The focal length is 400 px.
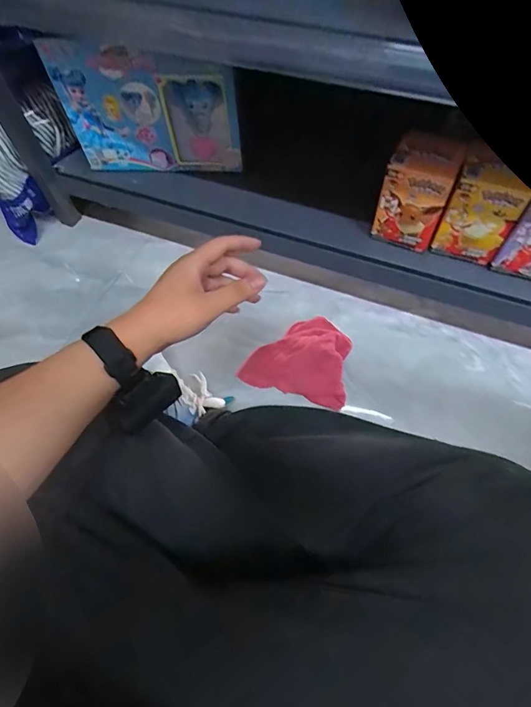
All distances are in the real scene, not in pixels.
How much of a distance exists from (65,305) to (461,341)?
69.1cm

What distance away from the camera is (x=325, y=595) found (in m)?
0.35

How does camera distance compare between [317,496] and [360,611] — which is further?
[317,496]

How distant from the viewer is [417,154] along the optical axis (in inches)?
19.66

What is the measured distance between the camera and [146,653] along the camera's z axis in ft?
1.11

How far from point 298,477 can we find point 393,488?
96 millimetres

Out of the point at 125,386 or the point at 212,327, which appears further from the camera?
the point at 212,327

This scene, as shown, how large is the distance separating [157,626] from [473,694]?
9.86 inches

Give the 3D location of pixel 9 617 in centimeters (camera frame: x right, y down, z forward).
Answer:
(-20.8, 21.4, 32.8)

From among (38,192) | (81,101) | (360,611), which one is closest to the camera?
(360,611)

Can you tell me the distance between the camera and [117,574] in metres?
0.36

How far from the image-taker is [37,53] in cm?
58.8

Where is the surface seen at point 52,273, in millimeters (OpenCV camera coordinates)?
(-400, -151, 760)

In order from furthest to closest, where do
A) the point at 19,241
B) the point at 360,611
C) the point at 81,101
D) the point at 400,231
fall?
the point at 19,241 > the point at 81,101 > the point at 400,231 > the point at 360,611

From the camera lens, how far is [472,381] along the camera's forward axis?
2.005ft

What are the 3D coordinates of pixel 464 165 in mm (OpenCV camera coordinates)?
(244, -231, 498)

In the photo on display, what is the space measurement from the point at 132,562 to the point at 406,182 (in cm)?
52.3

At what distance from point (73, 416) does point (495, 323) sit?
2.144 feet

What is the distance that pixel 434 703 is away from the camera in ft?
0.99

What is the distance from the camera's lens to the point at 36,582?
1.109 ft

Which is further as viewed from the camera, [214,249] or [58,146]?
[58,146]

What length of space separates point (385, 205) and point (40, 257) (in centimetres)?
63.7

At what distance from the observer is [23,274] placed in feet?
2.52
